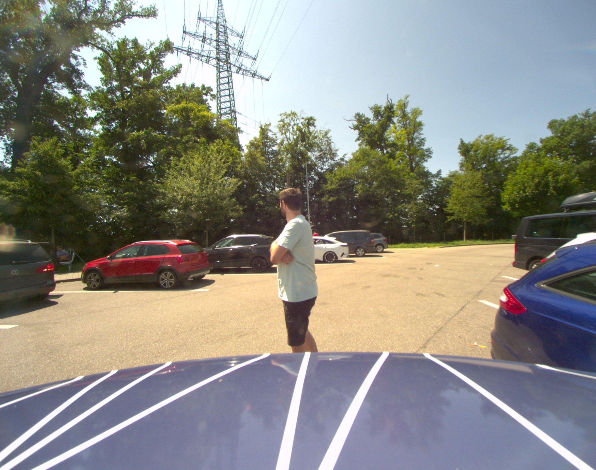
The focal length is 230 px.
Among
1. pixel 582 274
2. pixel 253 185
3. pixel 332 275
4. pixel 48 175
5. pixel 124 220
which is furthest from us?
pixel 253 185

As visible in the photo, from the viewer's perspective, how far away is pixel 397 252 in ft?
57.7

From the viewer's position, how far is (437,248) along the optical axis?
19.7m

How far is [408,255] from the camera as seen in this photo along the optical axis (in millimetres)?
15136

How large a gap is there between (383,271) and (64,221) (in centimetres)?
1606

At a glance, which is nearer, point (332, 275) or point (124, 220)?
point (332, 275)

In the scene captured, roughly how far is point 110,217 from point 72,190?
7455 mm

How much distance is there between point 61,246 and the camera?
17893 millimetres

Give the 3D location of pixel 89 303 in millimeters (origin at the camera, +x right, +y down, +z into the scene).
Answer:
(-5530, 1844, 6444)

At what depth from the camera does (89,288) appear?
24.4 feet

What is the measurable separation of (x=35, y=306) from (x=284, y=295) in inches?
313

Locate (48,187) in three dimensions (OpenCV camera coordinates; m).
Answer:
(-12.86, -2.46, 12.70)

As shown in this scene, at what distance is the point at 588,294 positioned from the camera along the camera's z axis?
4.27 feet

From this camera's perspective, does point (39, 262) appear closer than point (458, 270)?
Yes

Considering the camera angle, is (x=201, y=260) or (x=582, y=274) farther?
(x=201, y=260)

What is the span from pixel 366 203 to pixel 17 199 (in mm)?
27680

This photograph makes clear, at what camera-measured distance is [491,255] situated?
45.2 ft

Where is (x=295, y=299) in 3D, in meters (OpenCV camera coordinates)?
(-0.01, 0.52, 1.86)

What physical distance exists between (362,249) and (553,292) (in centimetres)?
1336

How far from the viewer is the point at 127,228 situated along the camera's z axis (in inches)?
805

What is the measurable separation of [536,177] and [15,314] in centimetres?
3706

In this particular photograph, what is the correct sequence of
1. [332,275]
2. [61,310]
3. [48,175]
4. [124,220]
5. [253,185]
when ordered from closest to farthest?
[61,310]
[332,275]
[48,175]
[124,220]
[253,185]

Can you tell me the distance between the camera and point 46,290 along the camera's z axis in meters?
5.97
